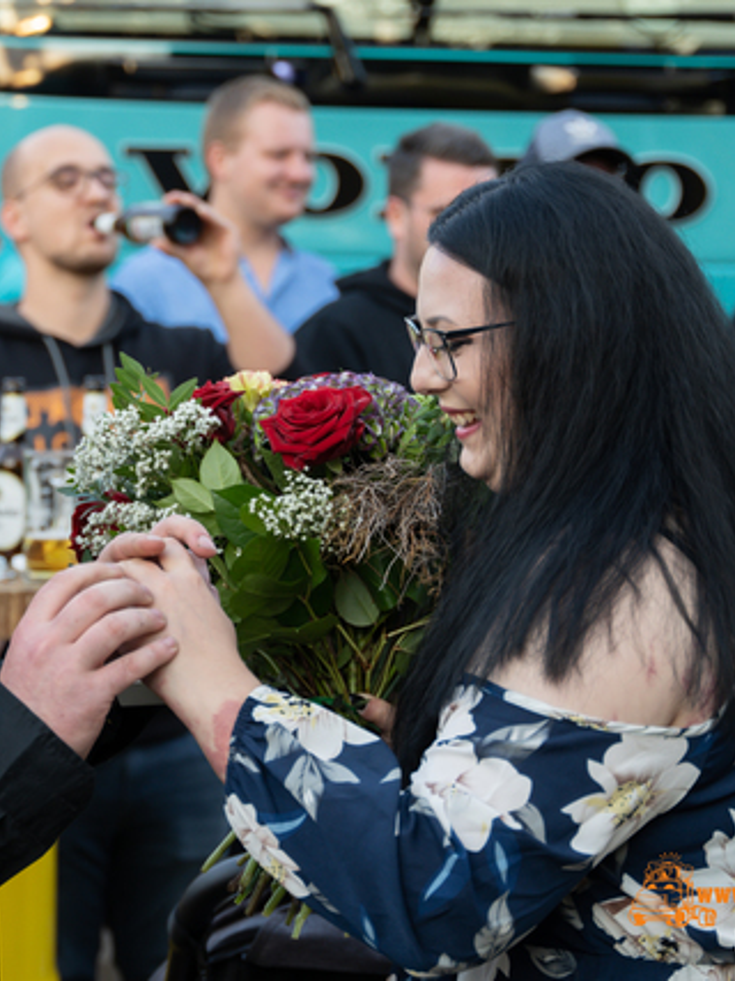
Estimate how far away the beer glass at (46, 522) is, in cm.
382.4
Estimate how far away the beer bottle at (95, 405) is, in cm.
391.4
